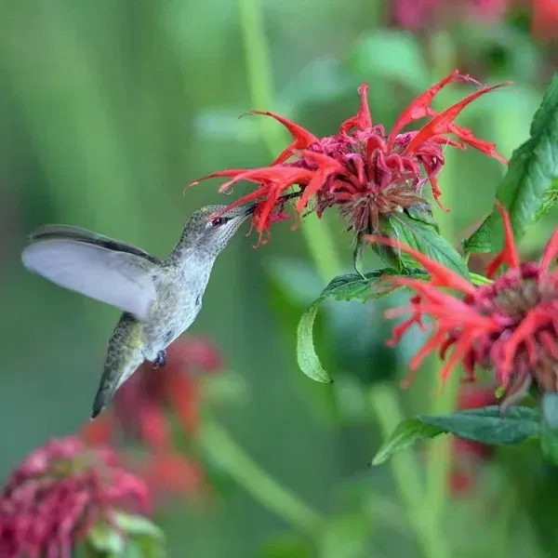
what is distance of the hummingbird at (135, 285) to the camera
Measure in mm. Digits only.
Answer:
368
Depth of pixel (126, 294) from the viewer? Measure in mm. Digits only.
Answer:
366
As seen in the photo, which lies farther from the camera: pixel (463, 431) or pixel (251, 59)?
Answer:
pixel (251, 59)
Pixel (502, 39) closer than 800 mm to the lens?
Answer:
Yes.
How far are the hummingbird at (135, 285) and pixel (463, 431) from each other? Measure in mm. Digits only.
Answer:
113
